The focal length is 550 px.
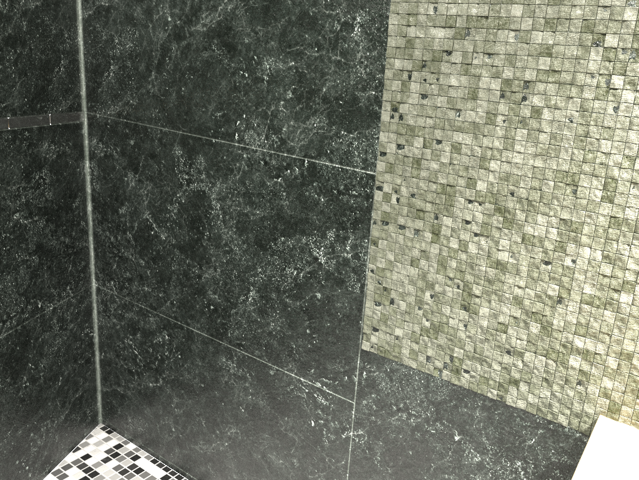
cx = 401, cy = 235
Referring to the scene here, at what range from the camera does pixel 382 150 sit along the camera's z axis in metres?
1.12

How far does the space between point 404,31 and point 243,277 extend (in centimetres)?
74

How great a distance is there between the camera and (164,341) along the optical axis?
5.37 feet

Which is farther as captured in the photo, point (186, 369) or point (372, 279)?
point (186, 369)

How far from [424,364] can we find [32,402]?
3.89 ft

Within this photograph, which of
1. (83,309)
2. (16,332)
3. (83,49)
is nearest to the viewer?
(16,332)

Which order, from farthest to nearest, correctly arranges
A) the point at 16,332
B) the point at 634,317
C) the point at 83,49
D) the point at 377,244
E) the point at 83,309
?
the point at 83,309 > the point at 83,49 > the point at 16,332 > the point at 377,244 > the point at 634,317

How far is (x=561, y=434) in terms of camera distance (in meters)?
1.04

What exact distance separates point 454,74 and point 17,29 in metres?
1.11

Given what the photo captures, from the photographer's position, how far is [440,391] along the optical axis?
1160 mm

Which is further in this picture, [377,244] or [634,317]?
[377,244]

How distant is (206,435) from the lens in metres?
1.61

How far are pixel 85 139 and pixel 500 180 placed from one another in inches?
52.1

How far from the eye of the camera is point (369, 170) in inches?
45.2

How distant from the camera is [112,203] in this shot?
5.38ft

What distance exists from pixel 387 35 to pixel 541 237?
0.49 m

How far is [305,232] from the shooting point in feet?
4.17

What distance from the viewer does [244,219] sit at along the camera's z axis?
1364 mm

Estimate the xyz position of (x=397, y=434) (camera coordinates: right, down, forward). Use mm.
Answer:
(-10, 452, 1242)

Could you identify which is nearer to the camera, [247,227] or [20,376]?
[247,227]

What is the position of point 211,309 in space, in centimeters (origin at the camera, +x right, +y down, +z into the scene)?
(-52, 20, 150)

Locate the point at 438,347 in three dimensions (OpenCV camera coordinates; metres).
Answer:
(0.08, 0.23, 1.14)

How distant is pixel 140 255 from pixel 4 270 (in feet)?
1.09
